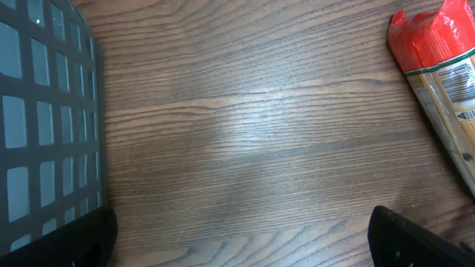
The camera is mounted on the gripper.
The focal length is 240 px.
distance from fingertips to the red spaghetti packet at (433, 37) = 0.266 m
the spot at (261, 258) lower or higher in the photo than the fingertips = lower
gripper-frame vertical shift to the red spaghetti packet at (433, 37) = up 0.055 m
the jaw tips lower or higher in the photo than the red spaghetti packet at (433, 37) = lower
